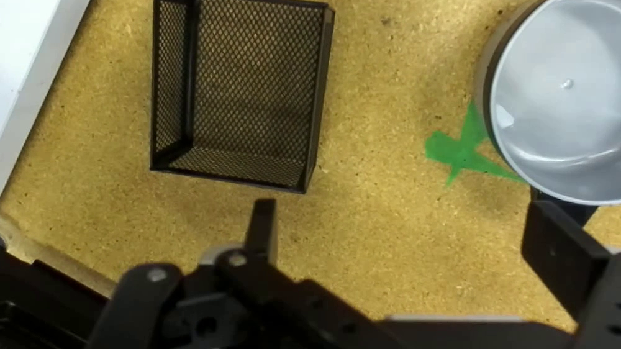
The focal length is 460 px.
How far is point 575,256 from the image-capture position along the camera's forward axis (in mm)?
129

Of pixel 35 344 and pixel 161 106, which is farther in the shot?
pixel 35 344

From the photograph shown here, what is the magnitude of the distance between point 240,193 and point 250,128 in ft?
0.16

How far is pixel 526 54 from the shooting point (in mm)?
288

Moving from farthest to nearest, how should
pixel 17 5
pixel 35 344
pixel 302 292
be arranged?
pixel 35 344 → pixel 17 5 → pixel 302 292

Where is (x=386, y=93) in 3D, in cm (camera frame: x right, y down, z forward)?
(5.2, -5.5, 30.8)

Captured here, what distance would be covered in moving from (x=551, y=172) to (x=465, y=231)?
7.1cm

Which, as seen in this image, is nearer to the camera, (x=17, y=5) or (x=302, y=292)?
(x=302, y=292)

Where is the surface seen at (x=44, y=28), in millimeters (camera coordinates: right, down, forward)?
(-157, -87, 269)

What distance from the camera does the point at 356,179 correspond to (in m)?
0.33

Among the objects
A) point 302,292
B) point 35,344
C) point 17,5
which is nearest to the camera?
point 302,292

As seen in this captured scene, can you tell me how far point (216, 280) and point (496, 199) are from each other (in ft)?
0.85

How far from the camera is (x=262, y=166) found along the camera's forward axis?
31.3 centimetres

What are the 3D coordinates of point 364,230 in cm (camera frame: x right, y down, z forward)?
(4.0, 4.2, 33.9)

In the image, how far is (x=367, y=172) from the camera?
326 millimetres

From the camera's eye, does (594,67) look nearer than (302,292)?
No

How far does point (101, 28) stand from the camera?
1.050ft

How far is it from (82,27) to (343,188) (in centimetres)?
21.8

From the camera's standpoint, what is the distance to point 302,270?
35.4cm

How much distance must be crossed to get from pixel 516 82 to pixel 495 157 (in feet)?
0.17

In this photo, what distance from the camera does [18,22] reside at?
27.0cm

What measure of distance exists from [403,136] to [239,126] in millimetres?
117

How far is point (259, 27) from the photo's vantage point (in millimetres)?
306
